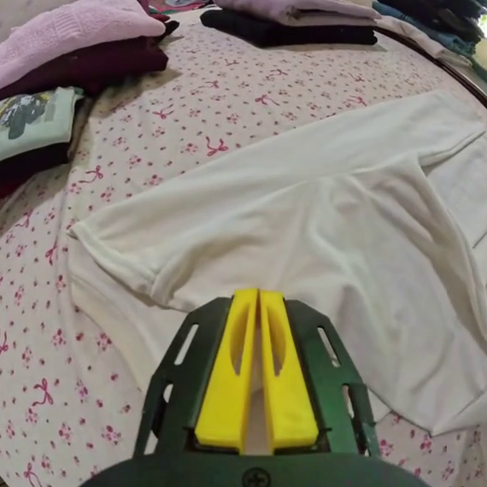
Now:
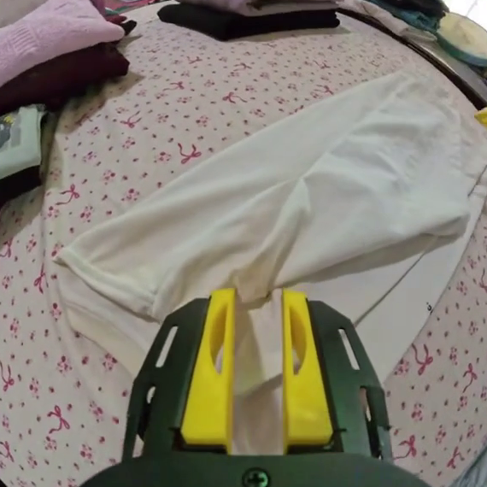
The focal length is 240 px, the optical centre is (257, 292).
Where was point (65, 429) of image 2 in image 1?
[48, 404]
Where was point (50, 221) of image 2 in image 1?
[71, 197]
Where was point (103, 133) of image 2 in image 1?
[135, 121]
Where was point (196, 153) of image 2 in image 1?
[223, 147]
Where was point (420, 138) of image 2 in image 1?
[450, 157]
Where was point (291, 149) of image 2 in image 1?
[318, 152]
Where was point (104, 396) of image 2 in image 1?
[92, 375]
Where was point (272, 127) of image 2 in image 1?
[301, 129]
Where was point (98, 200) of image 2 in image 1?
[121, 182]
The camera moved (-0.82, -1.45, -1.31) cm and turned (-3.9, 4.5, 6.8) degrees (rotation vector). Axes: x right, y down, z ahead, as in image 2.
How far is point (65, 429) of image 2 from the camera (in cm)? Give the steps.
In image 1: (48, 404)
Lens distortion: too large to triangulate
Depth by eye ≈ 15.4 cm
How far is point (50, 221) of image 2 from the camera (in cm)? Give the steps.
In image 1: (71, 197)
Lens distortion: too large to triangulate
Depth by eye ≈ 18.2 cm
